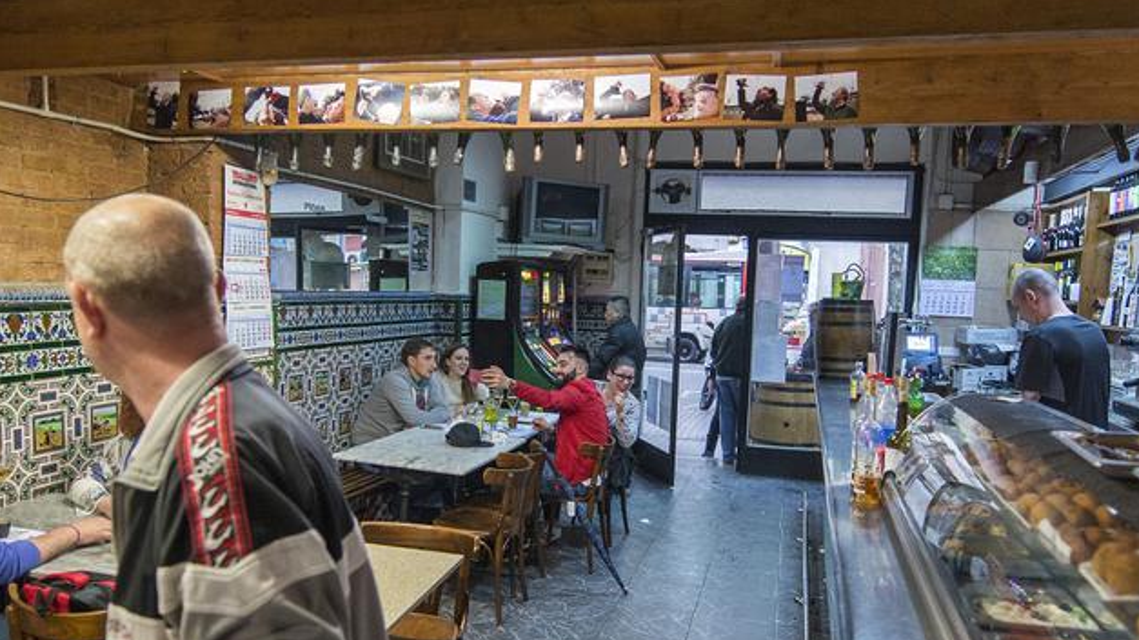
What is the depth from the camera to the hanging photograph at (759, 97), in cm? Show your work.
Opposite edges: (724, 98), (786, 98)
Real span parallel to the image plane ≈ 30.2 cm
Span in the image = 786 − 724 = 62 px
Focal length ≈ 840 px
Depth = focal length × real span / span in the image = 840 × 30.2 / 62 = 409.2 cm
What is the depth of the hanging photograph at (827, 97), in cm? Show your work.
Opposite edges: (794, 96), (859, 96)
Real span parallel to the image plane ≈ 31.1 cm
Span in the image = 859 − 794 = 65 px
Depth = focal length × real span / span in the image = 840 × 31.1 / 65 = 401.9 cm
